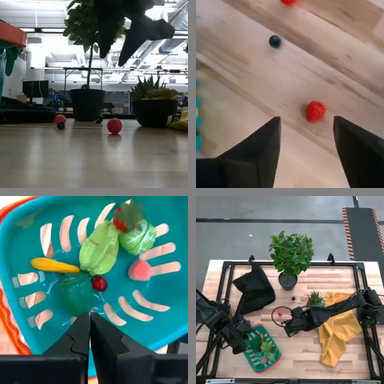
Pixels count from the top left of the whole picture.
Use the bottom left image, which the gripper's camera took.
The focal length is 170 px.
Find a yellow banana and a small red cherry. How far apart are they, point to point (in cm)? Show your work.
Yellow banana: at (55, 265), depth ≈ 22.5 cm
Small red cherry: at (99, 283), depth ≈ 23.2 cm
Gap in the image plane ≈ 6.4 cm
Depth gap = 23.2 - 22.5 = 0.7 cm
Straight-line distance = √(gap in the image plane² + depth gap²) = √(6.4² + 0.7²) = 6.4 cm
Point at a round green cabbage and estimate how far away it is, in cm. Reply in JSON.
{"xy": [138, 238], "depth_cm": 21.8}
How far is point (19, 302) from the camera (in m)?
0.150
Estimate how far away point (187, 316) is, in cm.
18.2
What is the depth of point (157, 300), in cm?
24.5
